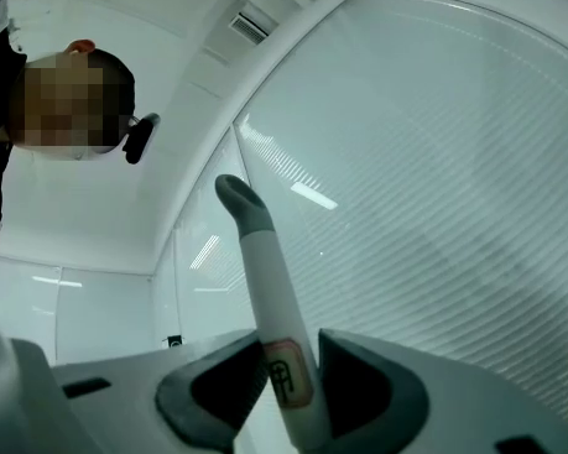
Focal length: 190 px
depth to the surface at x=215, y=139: 128.8 centimetres
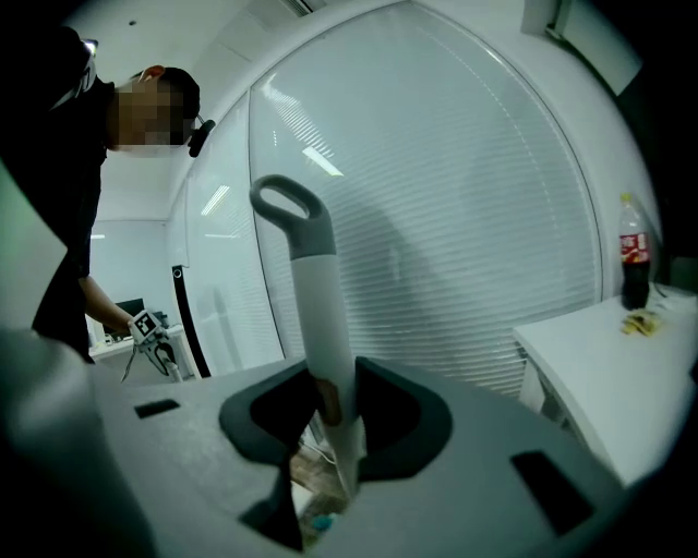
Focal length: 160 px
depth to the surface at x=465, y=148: 29.6 centimetres
